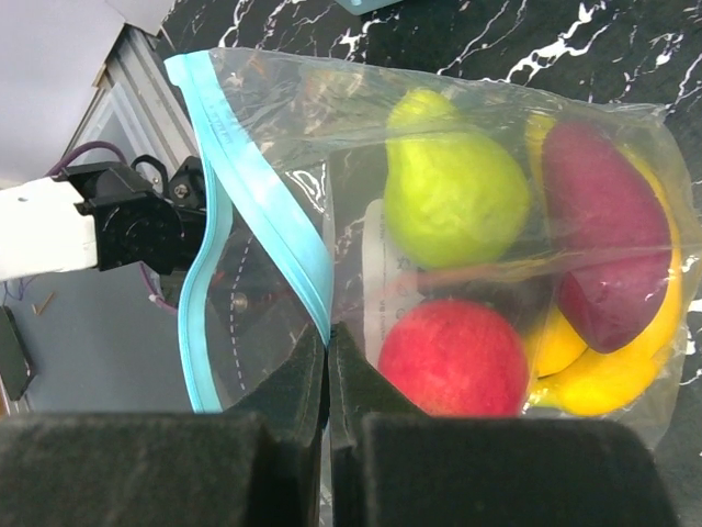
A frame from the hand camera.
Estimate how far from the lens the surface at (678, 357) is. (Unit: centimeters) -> 27.5 cm
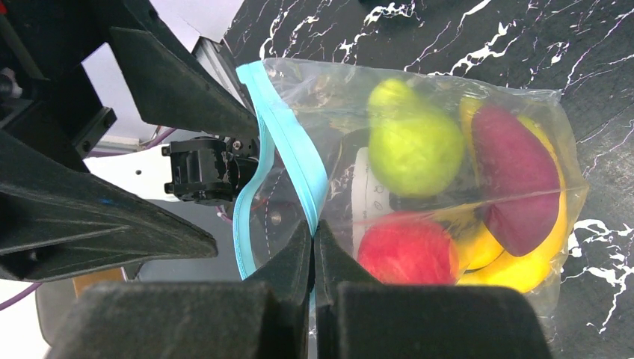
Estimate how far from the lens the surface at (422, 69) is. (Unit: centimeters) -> 35.9 cm
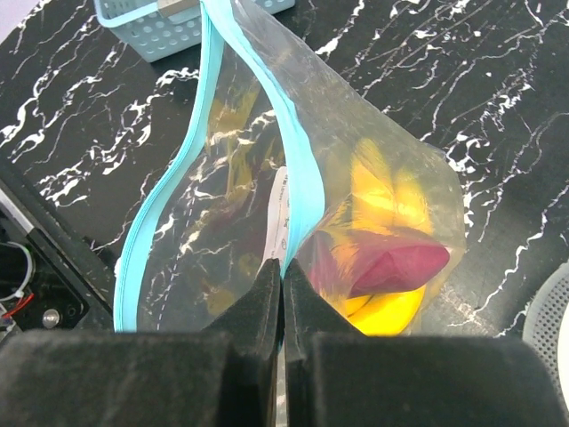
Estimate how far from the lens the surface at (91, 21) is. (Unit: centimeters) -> 50.8 cm
